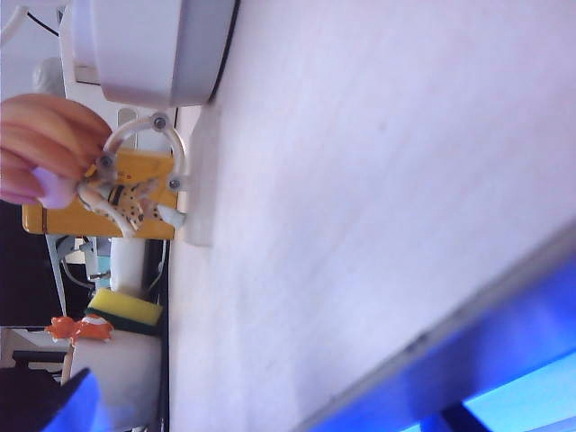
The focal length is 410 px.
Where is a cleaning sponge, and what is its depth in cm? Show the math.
Pixel: (130, 314)
Edges: (90, 302), (157, 323)
Size in pixels = √((157 − 90)² + (323 − 302)²) = 70 px
Real size ≈ 6.9 cm
Distance from the camera = focal length × real size / size in pixels = 410 × 6.9 / 70 = 40.4 cm
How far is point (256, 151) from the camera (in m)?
0.113
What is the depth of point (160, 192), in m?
0.197
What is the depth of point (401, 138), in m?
0.048
